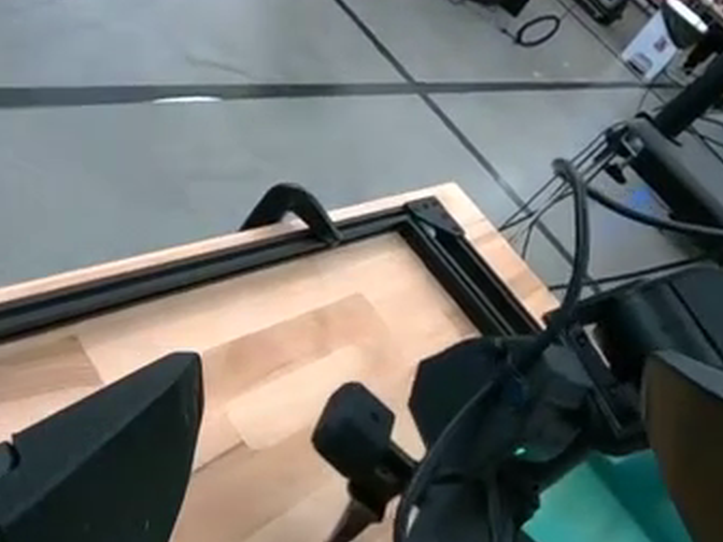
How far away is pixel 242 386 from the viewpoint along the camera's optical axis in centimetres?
52.8

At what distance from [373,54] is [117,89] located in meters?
1.533

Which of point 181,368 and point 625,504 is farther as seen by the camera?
point 625,504

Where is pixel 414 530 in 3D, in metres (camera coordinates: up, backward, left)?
(-0.136, -0.367, -0.028)

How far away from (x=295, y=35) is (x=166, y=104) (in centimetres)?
101.6

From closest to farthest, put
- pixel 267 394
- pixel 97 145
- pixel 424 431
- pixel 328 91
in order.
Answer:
pixel 424 431 → pixel 267 394 → pixel 97 145 → pixel 328 91

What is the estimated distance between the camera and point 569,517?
0.623 m

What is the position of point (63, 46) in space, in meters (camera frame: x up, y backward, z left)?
(0.699, -2.145, 0.926)

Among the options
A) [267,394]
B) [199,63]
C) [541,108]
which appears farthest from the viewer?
[541,108]

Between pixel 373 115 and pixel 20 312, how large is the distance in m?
2.610

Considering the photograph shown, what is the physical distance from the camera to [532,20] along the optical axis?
204.31 inches

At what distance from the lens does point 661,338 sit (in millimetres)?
351

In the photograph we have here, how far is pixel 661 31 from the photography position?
5550mm

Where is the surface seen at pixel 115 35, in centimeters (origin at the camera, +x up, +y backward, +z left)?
(79.4, -232.7, 83.0)

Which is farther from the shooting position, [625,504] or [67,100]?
[67,100]

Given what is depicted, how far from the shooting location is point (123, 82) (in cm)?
218.3

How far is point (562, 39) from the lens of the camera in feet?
17.620

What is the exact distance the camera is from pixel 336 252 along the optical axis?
2.286ft

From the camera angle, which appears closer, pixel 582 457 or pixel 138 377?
pixel 138 377

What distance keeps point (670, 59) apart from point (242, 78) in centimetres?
430.2

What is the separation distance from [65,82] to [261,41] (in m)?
0.997

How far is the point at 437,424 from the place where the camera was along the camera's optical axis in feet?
1.123

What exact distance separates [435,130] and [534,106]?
118.2 centimetres
